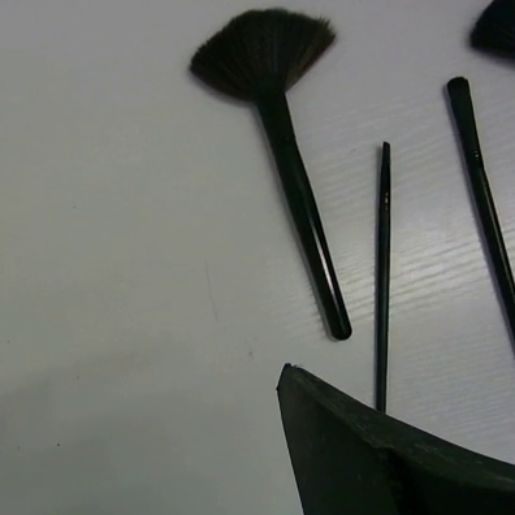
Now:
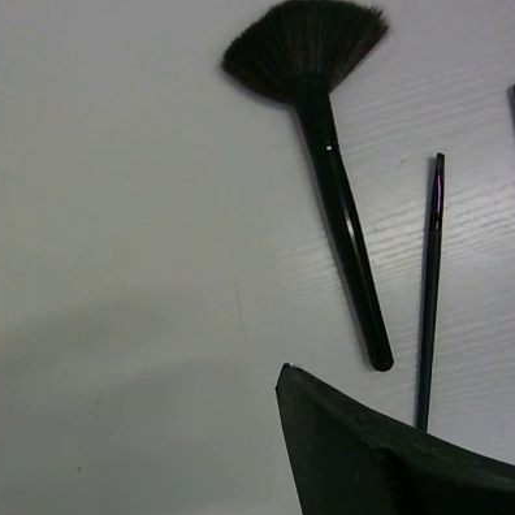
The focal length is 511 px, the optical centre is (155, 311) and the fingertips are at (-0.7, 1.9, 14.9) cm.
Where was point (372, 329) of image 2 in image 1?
[332, 303]
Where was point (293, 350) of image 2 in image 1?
[262, 327]
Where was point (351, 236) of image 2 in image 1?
[309, 218]
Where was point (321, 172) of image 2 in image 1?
[281, 162]
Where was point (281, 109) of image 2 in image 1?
[244, 107]
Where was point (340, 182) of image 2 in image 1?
[298, 171]
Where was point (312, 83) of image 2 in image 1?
[270, 85]
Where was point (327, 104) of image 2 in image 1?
[283, 102]
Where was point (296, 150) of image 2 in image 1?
[258, 143]
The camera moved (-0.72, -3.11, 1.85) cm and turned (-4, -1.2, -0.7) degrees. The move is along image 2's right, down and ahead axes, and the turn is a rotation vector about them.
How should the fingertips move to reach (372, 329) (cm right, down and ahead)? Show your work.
Match in image 1: (332, 303)
Lens distortion: small
With the camera's turn undone = (332, 303) rotated by (4, 1.2, 0.7) degrees = (345, 269)
Disparity in y = 269 - 329 = -60 px
Pixels from centre = 269 - 311 = -42 px
Depth = (focal length · move down - pixels from centre · move ahead) / disparity = (511 · (-3.11) - (-42) · 1.85) / (-60) = (-1589.21 - (-77.7)) / (-60) = -1511.51 / (-60) = 25.2 cm
Right of the camera = (x - centre x) · depth / focal length = (372 - 155) · 25.2 / 511 = 10.7 cm
Down from the camera = (y - centre y) · depth / focal length = (329 - 311) · 25.2 / 511 = 0.9 cm
From the fingertips = (right, down, depth) - fingertips = (10.7, 0.9, 25.2) - (-0.7, 1.9, 14.9) = (11.4, -1.0, 10.3) cm
Would the fingertips close on that exact spot? no
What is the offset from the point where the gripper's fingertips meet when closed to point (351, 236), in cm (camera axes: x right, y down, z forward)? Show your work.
Match in image 1: (309, 218)
Lens distortion: small
With the camera's turn undone = (309, 218) rotated by (4, 1.2, 0.7) degrees = (325, 182)
Disparity in y = 182 - 236 = -54 px
Pixels from centre = 182 - 311 = -129 px
Depth = (focal length · move down - pixels from centre · move ahead) / disparity = (511 · (-3.11) - (-129) · 1.85) / (-54) = (-1589.21 - (-238.65)) / (-54) = -1350.56 / (-54) = 25.0 cm
Right of the camera = (x - centre x) · depth / focal length = (351 - 155) · 25.0 / 511 = 9.6 cm
Down from the camera = (y - centre y) · depth / focal length = (236 - 311) · 25.0 / 511 = -3.7 cm
From the fingertips = (right, down, depth) - fingertips = (9.6, -3.7, 25.0) - (-0.7, 1.9, 14.9) = (10.3, -5.6, 10.1) cm
Would the fingertips close on that exact spot? no
